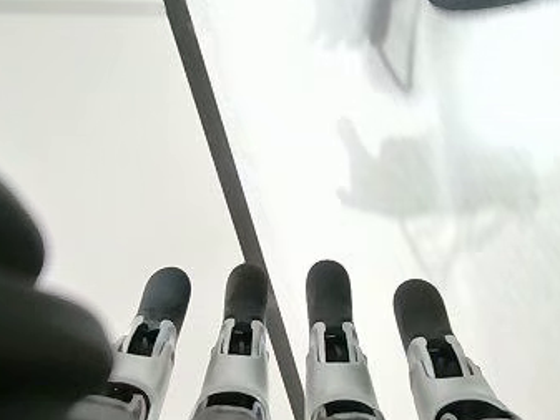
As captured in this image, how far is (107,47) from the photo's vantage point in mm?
417

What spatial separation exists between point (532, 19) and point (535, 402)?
0.437m

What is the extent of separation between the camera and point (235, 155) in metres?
0.625

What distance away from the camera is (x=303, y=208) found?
624 mm

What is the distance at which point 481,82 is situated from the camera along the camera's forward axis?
54.0 centimetres

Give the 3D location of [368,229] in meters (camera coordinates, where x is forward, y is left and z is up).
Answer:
(0.613, -0.106, -0.026)

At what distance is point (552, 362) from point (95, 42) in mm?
599

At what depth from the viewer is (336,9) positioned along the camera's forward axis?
55.6cm

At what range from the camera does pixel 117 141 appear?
410mm

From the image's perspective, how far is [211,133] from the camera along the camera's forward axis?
0.539 m

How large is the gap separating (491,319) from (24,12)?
56.8 centimetres

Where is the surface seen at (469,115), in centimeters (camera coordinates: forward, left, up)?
(55.1, -19.6, 9.6)

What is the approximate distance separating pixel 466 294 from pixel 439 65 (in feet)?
0.859

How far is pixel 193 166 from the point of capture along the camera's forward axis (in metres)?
0.494

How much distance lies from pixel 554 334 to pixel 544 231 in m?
0.128

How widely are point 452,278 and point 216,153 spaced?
31.5cm

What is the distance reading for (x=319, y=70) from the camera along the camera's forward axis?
0.579 metres

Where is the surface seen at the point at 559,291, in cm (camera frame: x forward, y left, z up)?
(57.2, -31.3, -9.4)
